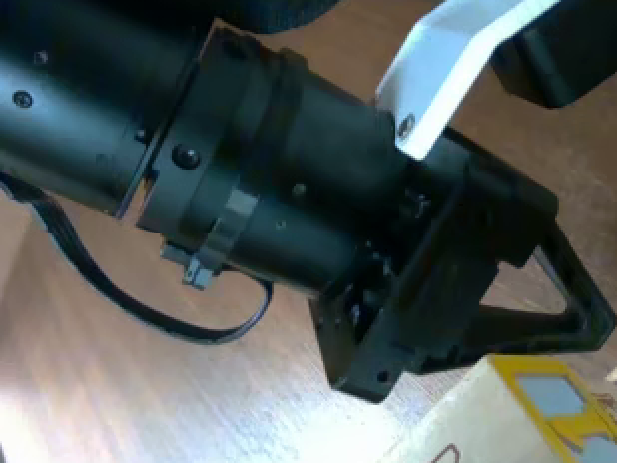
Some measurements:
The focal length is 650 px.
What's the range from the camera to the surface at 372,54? 15.1 in, roughly.
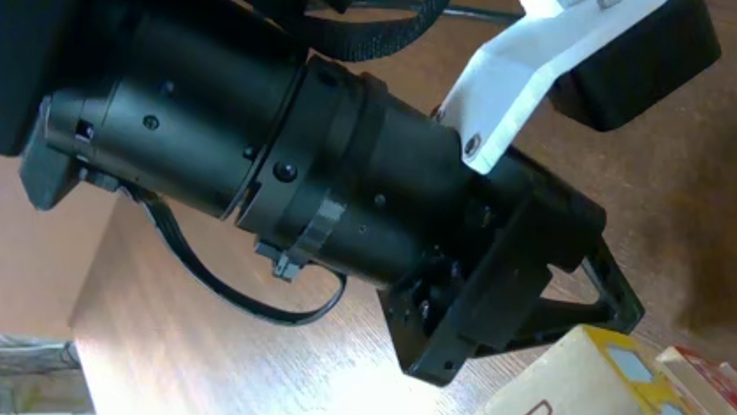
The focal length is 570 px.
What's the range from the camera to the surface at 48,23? 4.6 in, roughly.
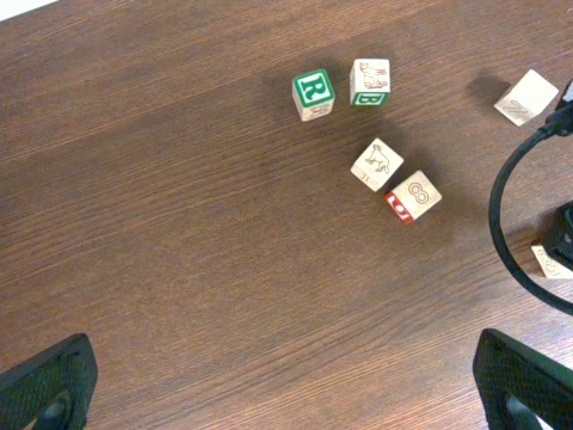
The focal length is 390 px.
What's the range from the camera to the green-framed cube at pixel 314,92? 13.1 in, roughly.
